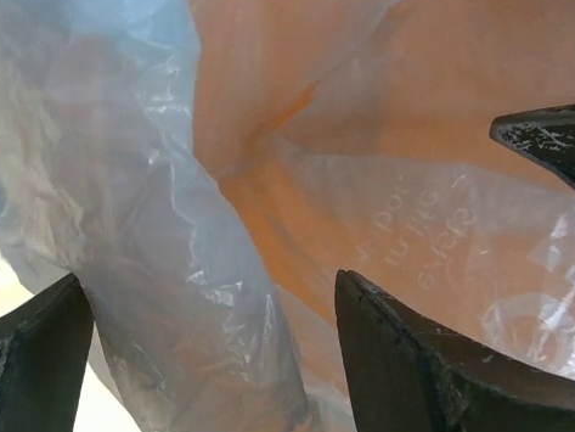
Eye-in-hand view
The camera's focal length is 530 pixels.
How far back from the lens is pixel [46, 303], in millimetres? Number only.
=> 111
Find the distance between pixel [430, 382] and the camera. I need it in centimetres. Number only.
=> 8.8
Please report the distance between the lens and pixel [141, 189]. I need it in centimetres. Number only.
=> 12.6
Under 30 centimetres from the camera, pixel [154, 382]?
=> yes
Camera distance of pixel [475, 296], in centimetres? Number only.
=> 23.5
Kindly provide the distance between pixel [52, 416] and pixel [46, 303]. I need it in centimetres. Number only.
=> 2.4
